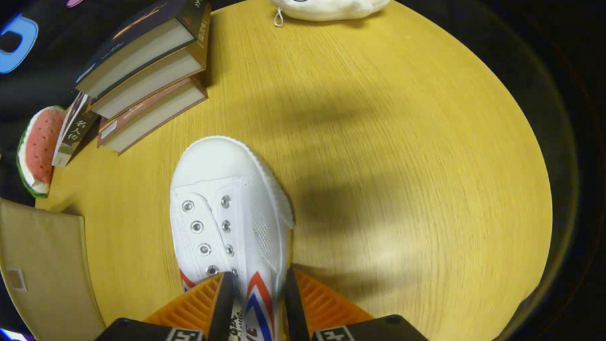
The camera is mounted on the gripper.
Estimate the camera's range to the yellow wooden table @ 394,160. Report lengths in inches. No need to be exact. around 7 in
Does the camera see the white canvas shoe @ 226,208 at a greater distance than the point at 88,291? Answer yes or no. no
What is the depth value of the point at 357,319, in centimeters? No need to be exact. around 8 cm
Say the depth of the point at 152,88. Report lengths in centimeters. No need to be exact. around 19 cm
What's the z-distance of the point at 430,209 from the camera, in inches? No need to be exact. around 6 in
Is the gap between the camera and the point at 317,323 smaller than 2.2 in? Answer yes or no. no
